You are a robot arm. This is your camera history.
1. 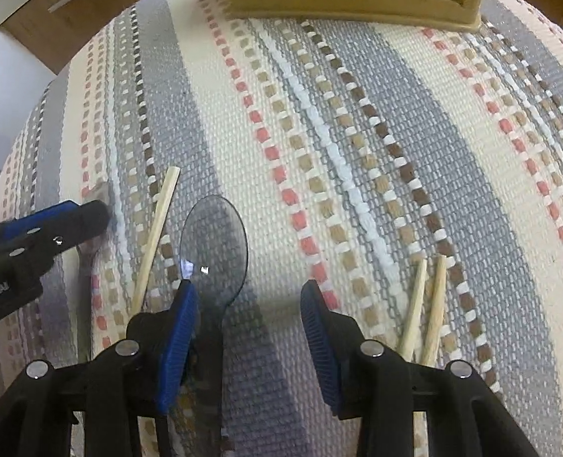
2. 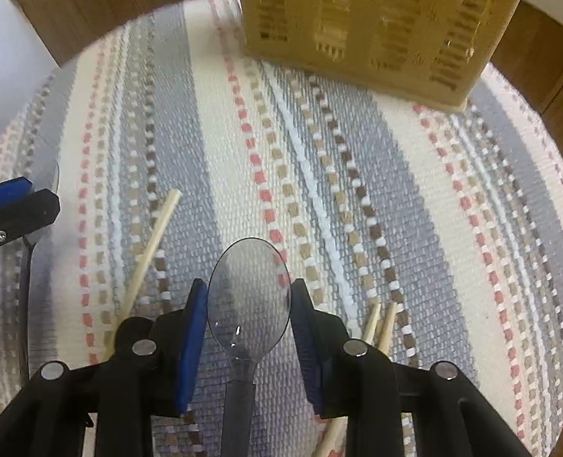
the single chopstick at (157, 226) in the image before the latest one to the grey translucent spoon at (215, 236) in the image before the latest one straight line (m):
0.033
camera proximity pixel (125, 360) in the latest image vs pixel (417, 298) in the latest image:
pixel (125, 360) in the latest image
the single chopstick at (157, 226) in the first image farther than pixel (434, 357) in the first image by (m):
0.042
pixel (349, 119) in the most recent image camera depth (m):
0.200
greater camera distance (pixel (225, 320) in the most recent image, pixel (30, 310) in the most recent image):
pixel (30, 310) in the most recent image
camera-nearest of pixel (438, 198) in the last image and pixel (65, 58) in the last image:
pixel (438, 198) in the last image
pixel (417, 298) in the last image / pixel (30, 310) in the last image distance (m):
0.252
